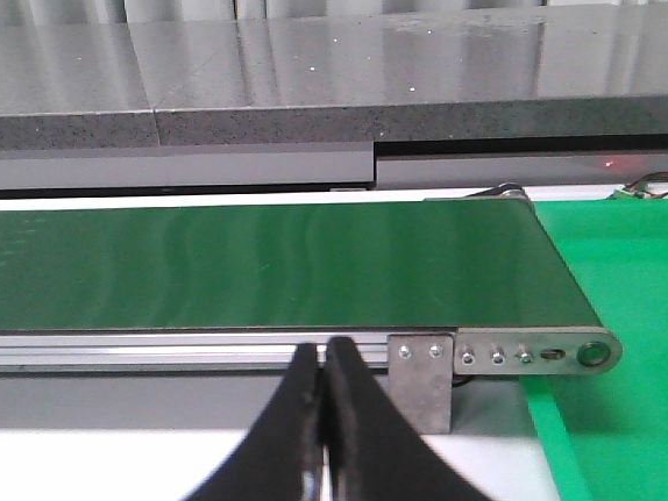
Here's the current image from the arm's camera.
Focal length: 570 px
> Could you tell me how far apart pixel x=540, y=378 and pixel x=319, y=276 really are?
about 5.3 inches
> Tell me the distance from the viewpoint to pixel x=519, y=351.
about 11.7 inches
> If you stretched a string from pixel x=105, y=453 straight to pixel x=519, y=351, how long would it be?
about 9.2 inches
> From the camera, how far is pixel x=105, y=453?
about 12.9 inches
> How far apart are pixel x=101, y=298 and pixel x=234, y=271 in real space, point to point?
about 3.1 inches
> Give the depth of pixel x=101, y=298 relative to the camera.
about 13.2 inches
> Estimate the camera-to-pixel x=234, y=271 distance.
about 14.0 inches
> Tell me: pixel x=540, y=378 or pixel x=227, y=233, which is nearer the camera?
pixel x=540, y=378
